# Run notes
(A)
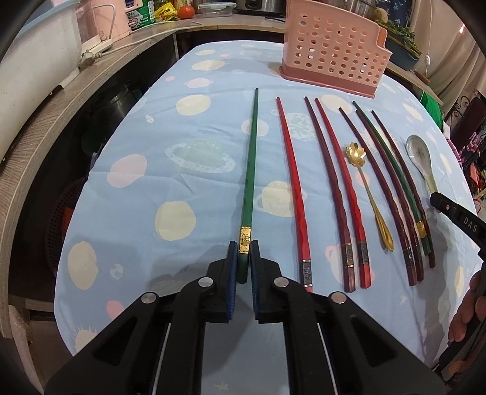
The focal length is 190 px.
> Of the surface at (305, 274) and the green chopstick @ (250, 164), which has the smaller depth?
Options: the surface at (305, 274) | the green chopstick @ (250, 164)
the surface at (305, 274)
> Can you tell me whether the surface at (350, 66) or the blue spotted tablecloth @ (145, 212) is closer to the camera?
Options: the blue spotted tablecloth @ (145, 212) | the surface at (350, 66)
the blue spotted tablecloth @ (145, 212)
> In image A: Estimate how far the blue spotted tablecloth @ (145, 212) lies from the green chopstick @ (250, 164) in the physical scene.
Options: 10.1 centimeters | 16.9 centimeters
10.1 centimeters
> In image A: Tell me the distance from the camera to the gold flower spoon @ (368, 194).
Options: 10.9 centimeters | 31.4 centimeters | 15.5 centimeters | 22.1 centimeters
15.5 centimeters
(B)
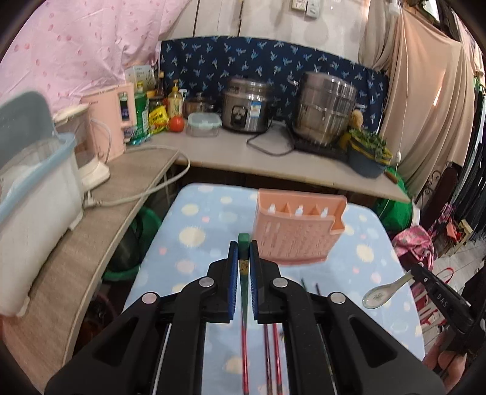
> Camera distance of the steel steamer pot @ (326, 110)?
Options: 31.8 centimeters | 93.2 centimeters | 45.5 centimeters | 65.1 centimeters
65.1 centimeters
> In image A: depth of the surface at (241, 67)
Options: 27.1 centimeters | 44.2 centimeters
27.1 centimeters
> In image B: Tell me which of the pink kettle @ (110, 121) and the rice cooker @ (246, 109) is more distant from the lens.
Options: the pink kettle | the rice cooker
the rice cooker
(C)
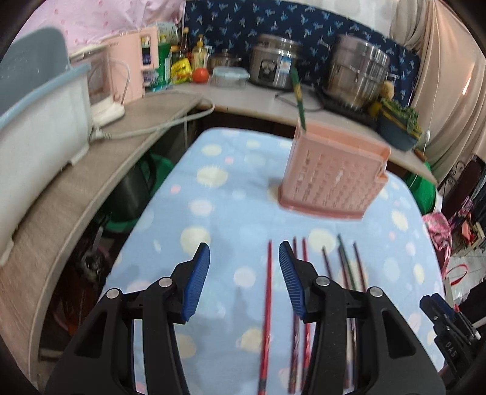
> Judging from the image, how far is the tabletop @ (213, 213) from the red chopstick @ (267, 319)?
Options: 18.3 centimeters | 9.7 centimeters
18.3 centimeters
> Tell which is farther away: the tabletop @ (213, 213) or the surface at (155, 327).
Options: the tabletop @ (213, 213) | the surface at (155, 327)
the tabletop @ (213, 213)
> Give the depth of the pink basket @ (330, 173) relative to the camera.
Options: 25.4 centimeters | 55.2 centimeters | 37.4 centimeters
25.4 centimeters
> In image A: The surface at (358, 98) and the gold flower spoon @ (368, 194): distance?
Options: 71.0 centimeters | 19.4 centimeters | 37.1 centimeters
19.4 centimeters
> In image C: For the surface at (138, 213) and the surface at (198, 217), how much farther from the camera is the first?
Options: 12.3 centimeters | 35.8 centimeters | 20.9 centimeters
20.9 centimeters
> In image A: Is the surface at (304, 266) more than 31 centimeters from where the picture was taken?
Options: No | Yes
No
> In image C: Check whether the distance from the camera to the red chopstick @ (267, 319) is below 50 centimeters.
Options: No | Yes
Yes
